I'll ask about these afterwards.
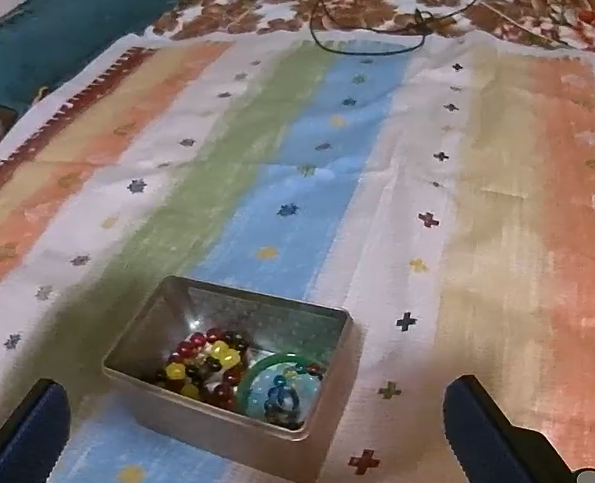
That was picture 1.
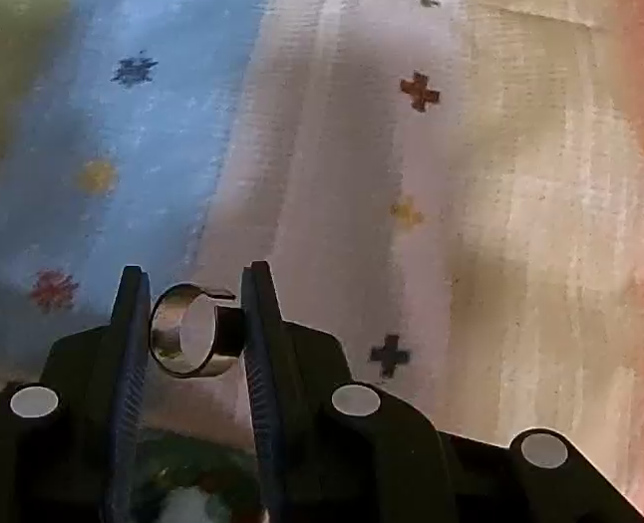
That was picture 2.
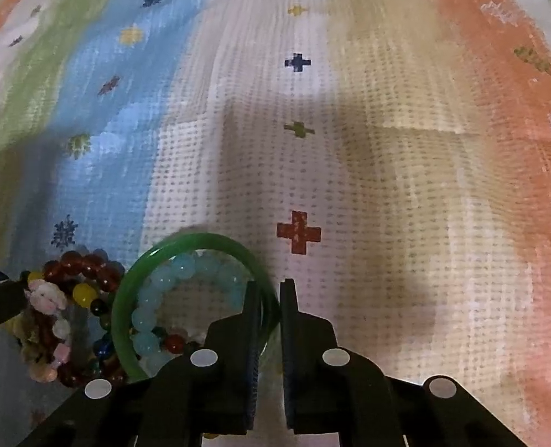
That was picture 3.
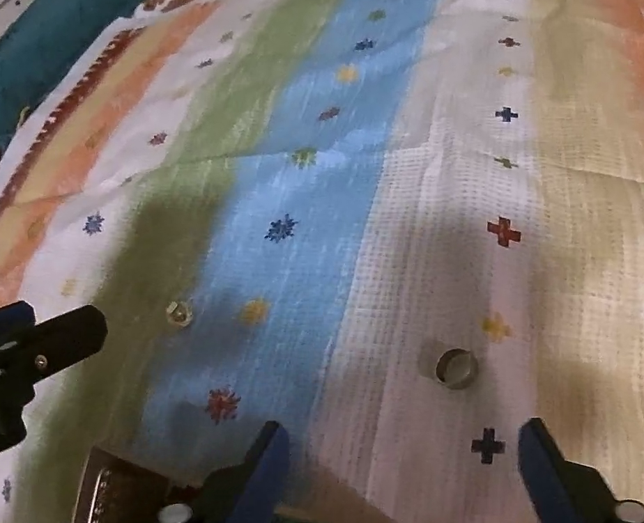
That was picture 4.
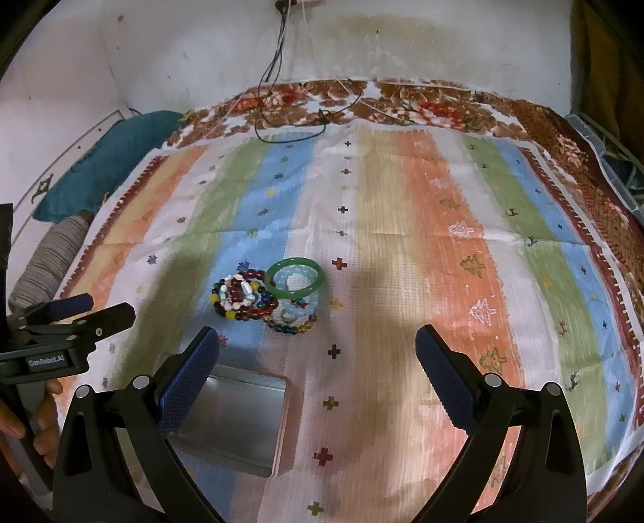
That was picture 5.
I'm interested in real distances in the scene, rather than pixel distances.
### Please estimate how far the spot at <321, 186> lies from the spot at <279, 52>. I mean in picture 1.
0.399 meters.

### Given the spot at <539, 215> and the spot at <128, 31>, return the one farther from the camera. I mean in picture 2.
The spot at <128, 31>.

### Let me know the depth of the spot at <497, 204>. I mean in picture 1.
0.431 meters.

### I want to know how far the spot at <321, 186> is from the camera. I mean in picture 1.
0.493 meters.

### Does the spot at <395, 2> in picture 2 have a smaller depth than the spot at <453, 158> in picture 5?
Yep.

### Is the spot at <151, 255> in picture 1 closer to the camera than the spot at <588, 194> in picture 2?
Nope.

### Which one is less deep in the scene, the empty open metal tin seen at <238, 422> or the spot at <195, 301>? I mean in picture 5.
The empty open metal tin seen at <238, 422>.

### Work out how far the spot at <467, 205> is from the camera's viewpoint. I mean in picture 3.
0.148 meters.

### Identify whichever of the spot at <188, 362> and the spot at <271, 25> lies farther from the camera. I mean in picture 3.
The spot at <271, 25>.

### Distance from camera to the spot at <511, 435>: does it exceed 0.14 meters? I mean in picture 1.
Nope.

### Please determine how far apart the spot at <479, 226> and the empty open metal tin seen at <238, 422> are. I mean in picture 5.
0.431 meters.

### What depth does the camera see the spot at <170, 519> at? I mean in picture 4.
0.073 meters.

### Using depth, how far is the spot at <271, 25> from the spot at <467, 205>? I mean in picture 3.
0.174 meters.

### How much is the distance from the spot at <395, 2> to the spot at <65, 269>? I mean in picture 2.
0.201 meters.

